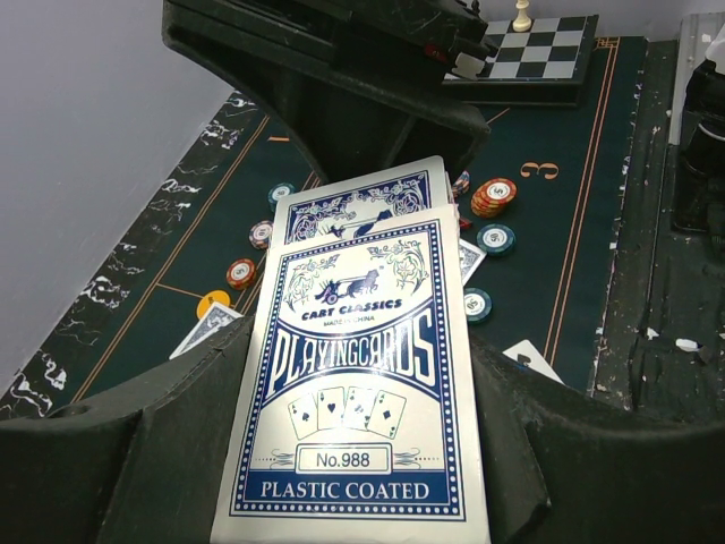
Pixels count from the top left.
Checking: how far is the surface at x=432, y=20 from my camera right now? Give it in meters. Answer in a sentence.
The surface at x=432, y=20 has a depth from the camera of 0.129 meters.
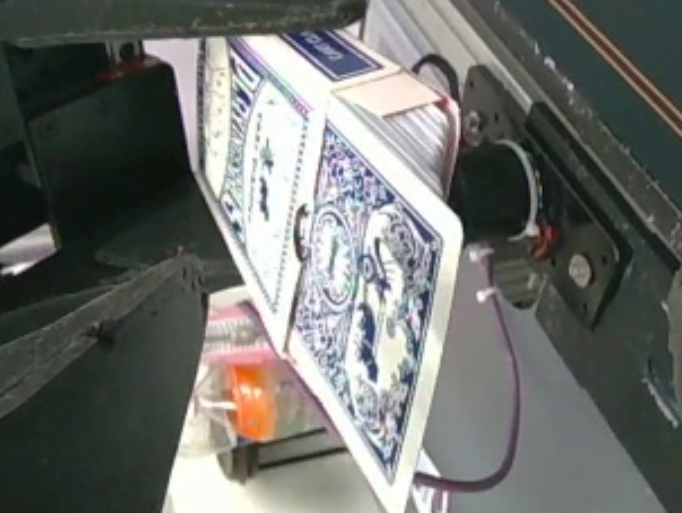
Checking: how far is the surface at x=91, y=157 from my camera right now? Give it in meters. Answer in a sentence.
The surface at x=91, y=157 has a depth from the camera of 0.253 meters.
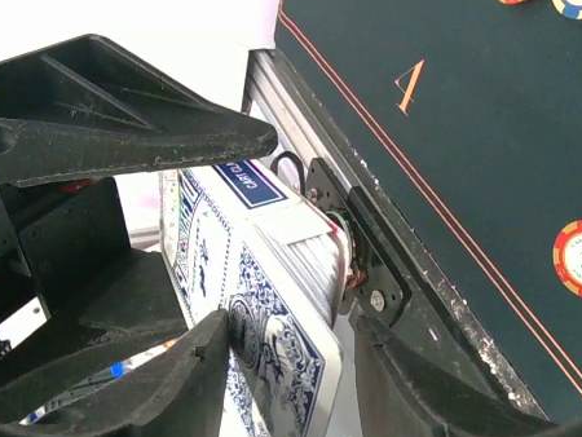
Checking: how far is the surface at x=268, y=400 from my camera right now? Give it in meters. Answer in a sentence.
The surface at x=268, y=400 has a depth from the camera of 0.126 meters.
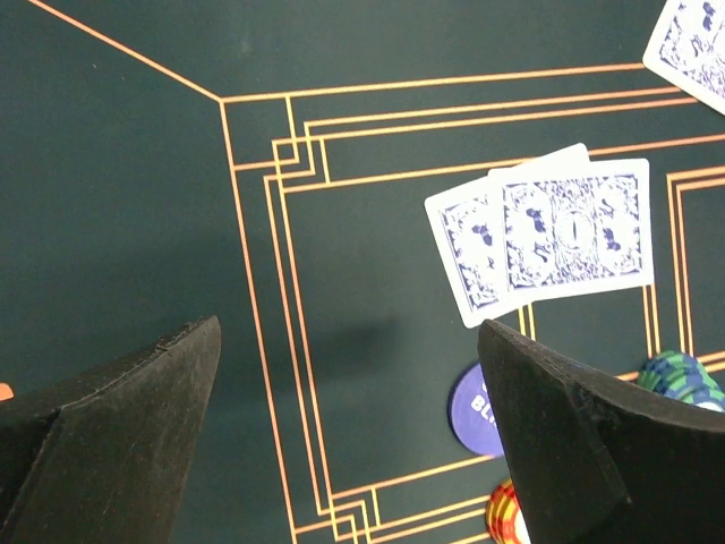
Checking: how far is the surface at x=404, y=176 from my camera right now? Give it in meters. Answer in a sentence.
The surface at x=404, y=176 has a depth from the camera of 0.199 meters.
